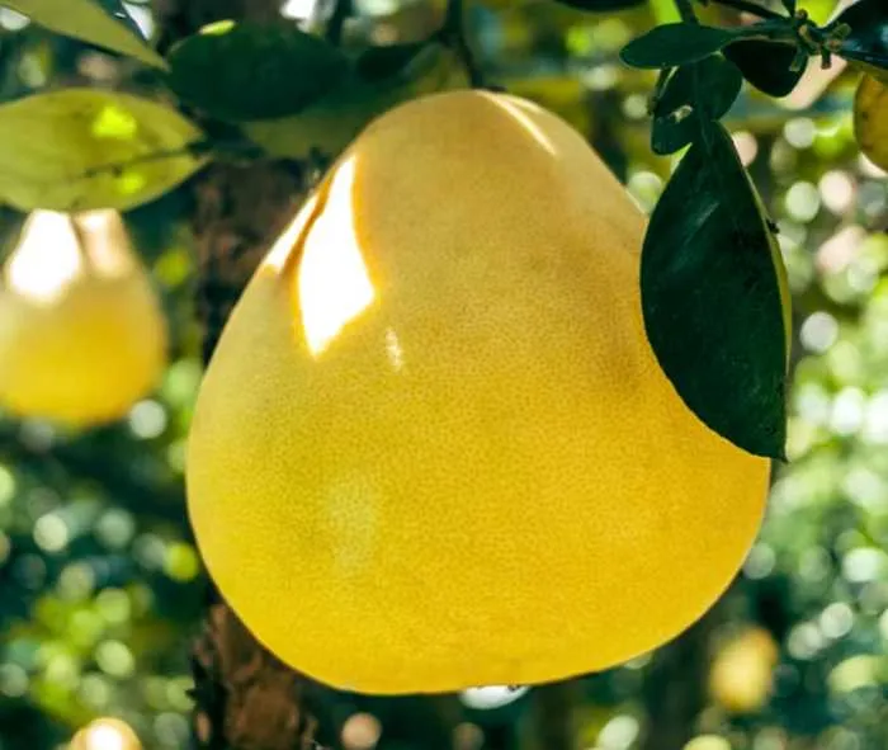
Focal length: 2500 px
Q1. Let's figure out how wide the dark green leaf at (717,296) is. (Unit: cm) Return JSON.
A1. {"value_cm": 3.9}

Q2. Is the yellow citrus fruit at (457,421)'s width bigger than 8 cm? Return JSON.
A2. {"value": true}

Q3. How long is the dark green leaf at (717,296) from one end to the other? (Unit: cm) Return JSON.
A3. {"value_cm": 8.9}

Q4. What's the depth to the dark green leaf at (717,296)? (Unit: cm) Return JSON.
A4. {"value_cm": 68.8}

